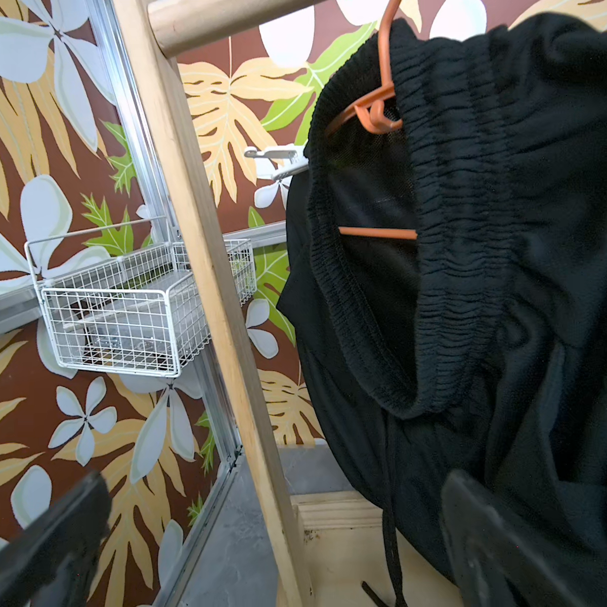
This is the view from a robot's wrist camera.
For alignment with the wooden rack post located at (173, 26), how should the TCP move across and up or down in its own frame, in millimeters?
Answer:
It's 64 mm to the left and 136 mm up in the gripper's frame.
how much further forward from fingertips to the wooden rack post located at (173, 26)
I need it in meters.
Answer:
Close to 0.21 m.
